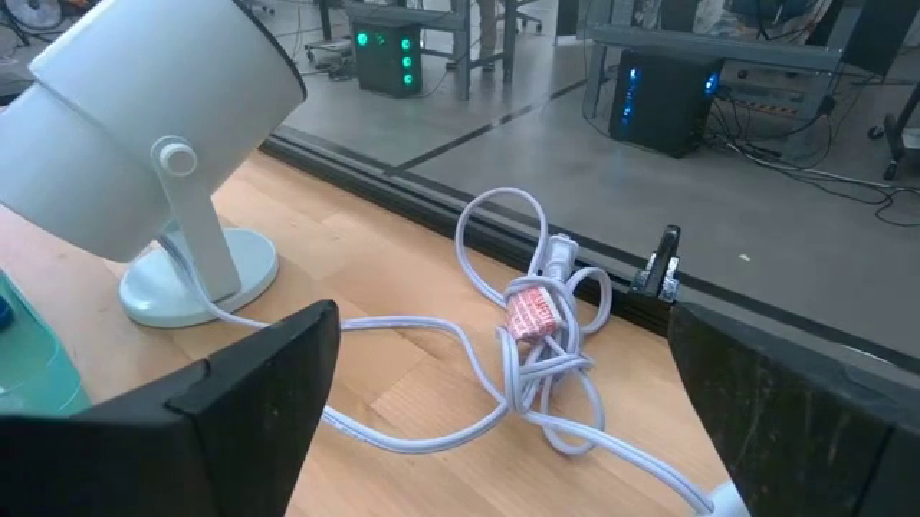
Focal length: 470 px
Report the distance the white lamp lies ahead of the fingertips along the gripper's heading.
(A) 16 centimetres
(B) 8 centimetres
A
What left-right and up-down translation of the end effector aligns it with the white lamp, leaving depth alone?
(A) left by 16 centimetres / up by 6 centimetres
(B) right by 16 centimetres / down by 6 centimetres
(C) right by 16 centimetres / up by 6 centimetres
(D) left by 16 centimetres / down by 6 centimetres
A
